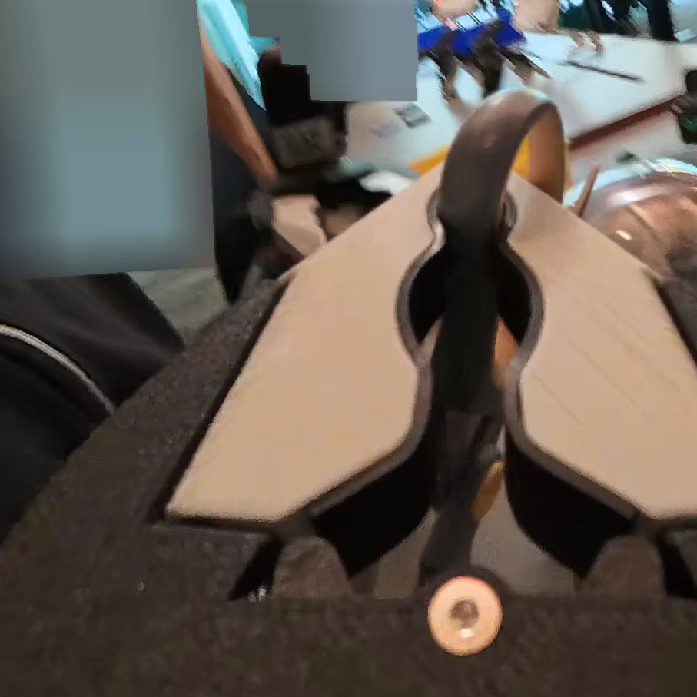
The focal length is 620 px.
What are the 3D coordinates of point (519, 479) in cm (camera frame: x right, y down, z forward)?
(2.1, 1.5, 7.6)

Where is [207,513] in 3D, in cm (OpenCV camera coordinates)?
(-1.3, 1.6, 7.3)

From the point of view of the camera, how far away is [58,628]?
68 mm

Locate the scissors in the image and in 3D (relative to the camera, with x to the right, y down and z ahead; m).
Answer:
(469, 294), at (0.024, -0.011, 0.115)

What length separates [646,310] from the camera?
0.084m

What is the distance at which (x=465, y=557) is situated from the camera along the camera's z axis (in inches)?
9.61

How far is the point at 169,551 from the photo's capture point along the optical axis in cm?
7.1

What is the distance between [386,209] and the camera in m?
0.113

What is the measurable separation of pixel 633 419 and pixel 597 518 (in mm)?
12

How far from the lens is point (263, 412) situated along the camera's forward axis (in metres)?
0.082

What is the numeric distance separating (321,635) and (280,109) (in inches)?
15.26

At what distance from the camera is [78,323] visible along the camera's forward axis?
0.431 metres

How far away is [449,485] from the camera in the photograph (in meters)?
0.165
